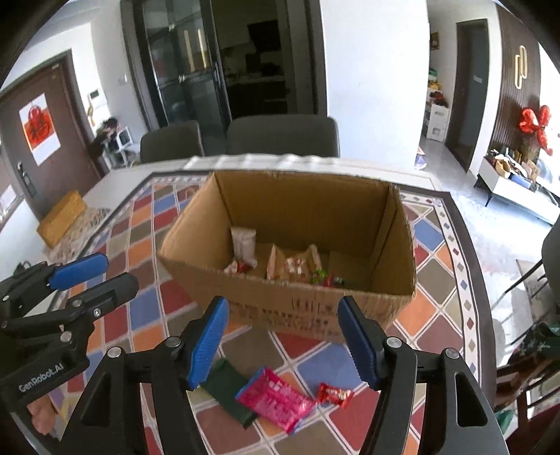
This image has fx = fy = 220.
* **distance from the white wall at column 371, row 77 to the floor at column 452, row 182:** 1575 millimeters
* **distance from the cardboard box at column 291, row 308 to the spot at column 260, row 207:** 162 millimeters
* **distance from the spot at column 274, row 269 to the table at column 116, row 186:** 838 millimeters
* **distance from the spot at column 114, row 340 to the spot at column 265, row 261:** 312 millimeters
* **distance from the spot at column 457, row 259 to the spot at column 455, row 342:** 164 millimeters
